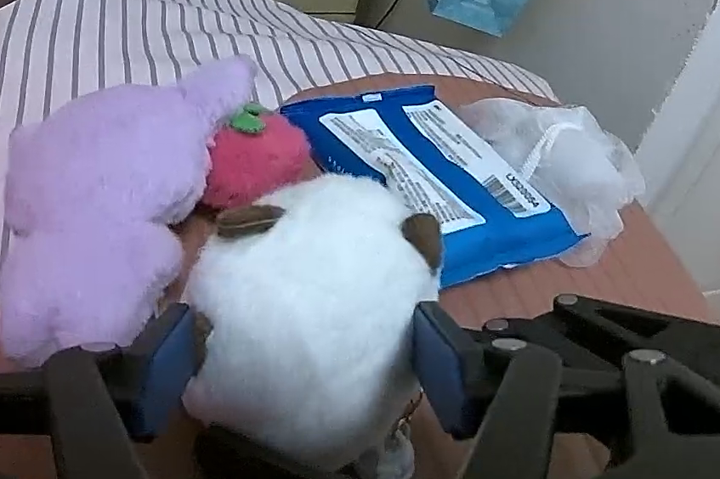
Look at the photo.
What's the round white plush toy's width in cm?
About 5.5 cm.
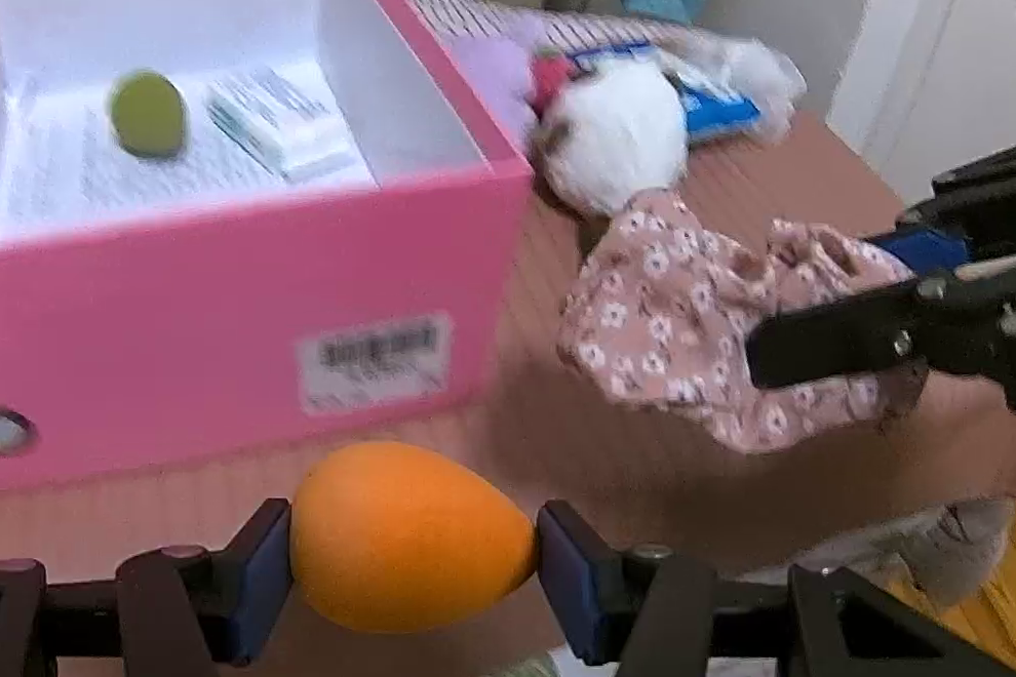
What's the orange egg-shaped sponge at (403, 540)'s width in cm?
About 4.6 cm.
